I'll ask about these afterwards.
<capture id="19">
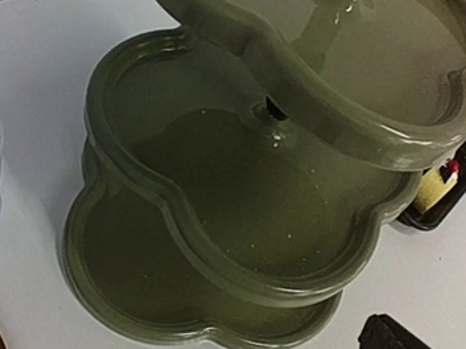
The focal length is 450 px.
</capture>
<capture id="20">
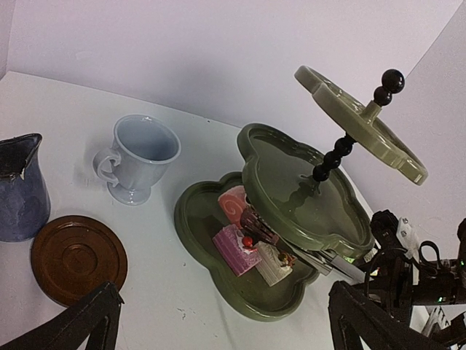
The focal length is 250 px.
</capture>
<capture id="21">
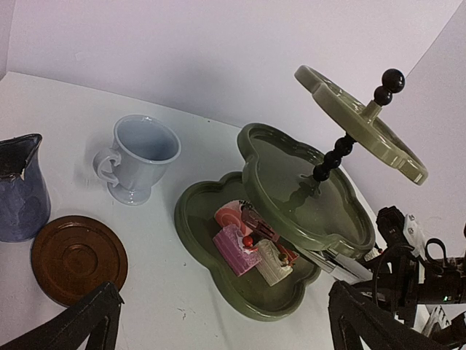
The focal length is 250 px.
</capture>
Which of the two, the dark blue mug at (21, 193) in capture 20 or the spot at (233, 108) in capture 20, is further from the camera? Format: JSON {"estimate": "spot at (233, 108) in capture 20"}
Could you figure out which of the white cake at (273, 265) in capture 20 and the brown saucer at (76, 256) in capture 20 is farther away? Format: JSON {"estimate": "white cake"}
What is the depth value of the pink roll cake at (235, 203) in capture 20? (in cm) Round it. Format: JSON {"estimate_cm": 35}
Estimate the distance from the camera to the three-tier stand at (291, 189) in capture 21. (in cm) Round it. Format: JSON {"estimate_cm": 29}
